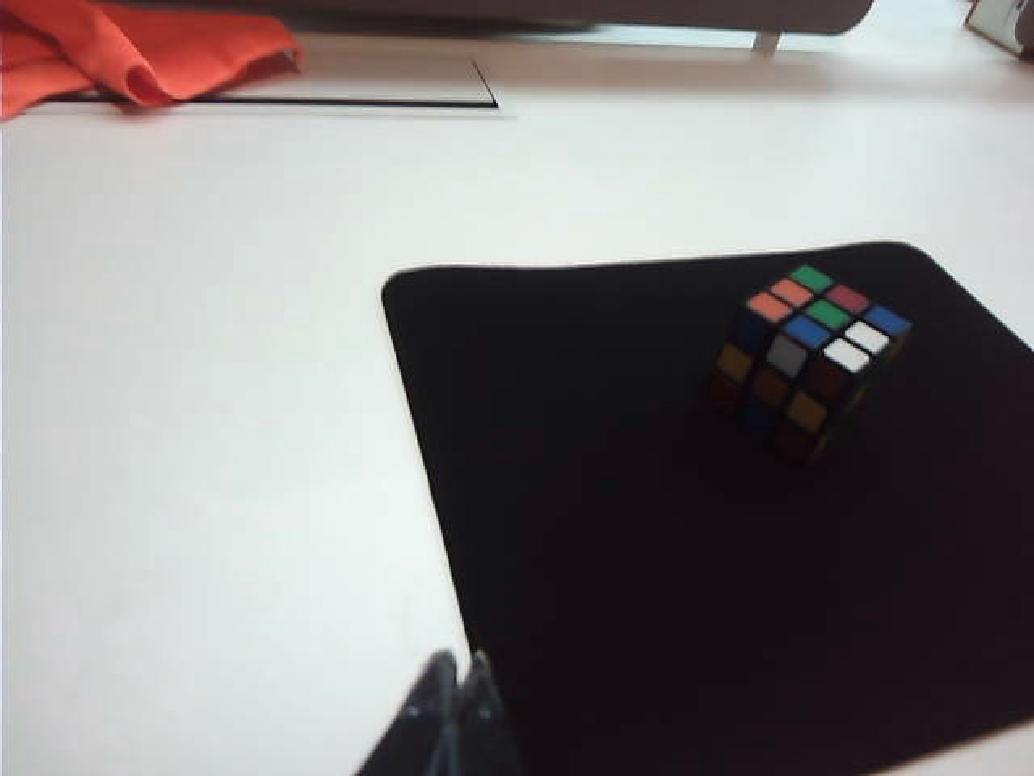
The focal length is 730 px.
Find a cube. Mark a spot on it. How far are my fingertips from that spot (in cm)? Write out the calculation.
Where the fingertips would meet: at (459, 684), depth ≈ 9.5 cm
Cube: at (798, 362), depth ≈ 31.4 cm
Forward = object depth - fingertip depth = 31.4 - 9.5 = 21.9 cm
Right of the fingertips ≈ 12.4 cm
Down from the fingertips ≈ -4.9 cm
Total distance = √(forward² + right² + down²) = √(21.9² + 12.4² + (-4.9)²) = 25.6 cm
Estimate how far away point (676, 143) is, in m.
0.57
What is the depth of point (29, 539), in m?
0.27
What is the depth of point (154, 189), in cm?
43.1
